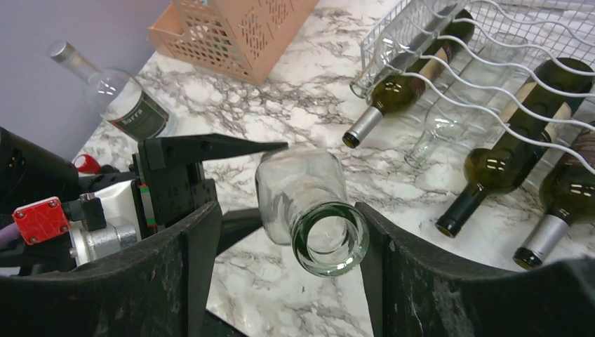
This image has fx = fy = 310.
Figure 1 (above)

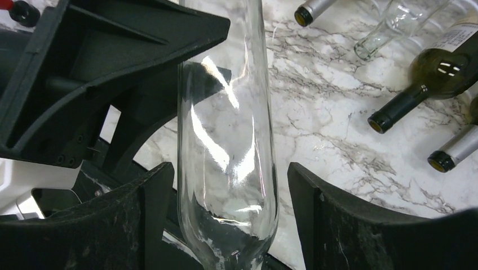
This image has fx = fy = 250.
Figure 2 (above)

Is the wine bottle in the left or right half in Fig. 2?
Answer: right
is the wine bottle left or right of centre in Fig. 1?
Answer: right
